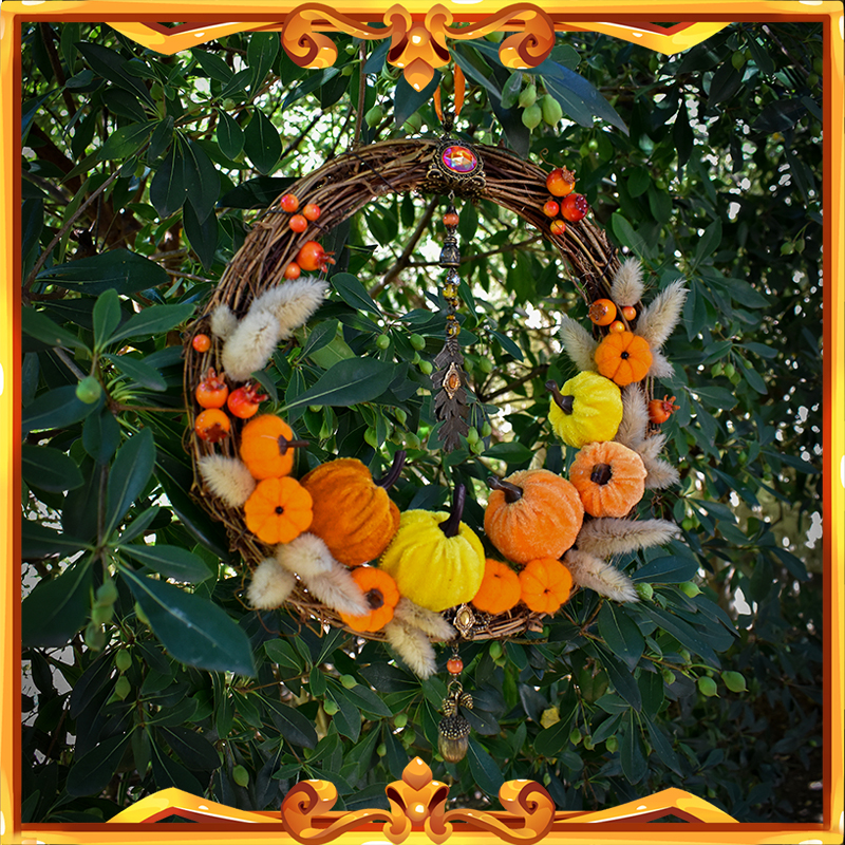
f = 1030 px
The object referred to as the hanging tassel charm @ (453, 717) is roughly 2.9 in long.
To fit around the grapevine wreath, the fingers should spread 11.1 in.
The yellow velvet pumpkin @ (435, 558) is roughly 2.4 in across.
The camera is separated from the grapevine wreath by 22.8 in.
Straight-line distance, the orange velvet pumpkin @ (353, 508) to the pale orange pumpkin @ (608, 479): 6.6 in.
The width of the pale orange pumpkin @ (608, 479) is 1.7 in.
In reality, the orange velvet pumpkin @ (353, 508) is 2.4 in wide.
